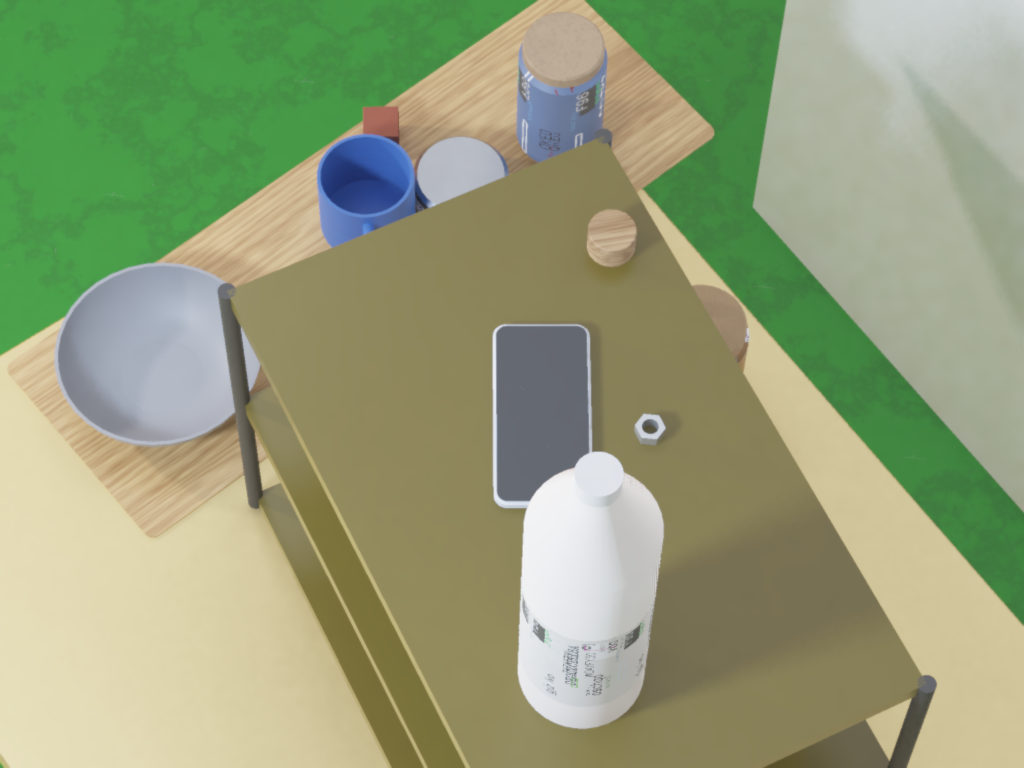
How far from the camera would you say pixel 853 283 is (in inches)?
132.35

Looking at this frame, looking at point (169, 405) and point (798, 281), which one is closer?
point (169, 405)

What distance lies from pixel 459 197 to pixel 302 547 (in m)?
0.394

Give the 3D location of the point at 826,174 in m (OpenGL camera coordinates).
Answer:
(0.337, 0.224, -3.267)

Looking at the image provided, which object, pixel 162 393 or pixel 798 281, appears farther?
pixel 798 281

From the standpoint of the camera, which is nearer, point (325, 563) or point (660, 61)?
point (325, 563)

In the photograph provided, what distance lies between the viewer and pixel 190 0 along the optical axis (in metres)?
3.603

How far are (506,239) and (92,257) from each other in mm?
1248

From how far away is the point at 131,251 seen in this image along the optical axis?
3.444 meters

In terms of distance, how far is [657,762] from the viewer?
6.868ft

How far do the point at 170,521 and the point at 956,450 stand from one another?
1.095m

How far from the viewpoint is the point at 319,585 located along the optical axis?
2.530m

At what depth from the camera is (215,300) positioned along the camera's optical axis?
2.637 metres

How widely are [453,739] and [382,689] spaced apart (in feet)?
1.267

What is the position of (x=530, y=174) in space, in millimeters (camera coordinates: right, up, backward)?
(14, 159, -2310)

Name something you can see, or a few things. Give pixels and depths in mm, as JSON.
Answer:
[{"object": "nut", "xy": [652, 422], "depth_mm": 2208}, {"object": "jar", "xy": [560, 84], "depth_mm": 2617}]

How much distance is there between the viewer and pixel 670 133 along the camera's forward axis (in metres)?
2.755

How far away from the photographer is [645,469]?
7.207 feet
